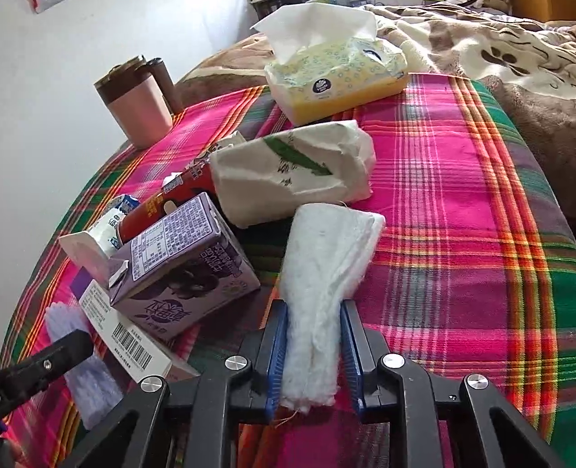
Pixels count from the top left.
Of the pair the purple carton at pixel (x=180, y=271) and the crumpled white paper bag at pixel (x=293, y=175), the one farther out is the crumpled white paper bag.
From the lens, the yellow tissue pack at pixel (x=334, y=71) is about nine inches away.
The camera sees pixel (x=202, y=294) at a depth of five inches.
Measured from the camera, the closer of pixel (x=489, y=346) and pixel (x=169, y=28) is pixel (x=489, y=346).
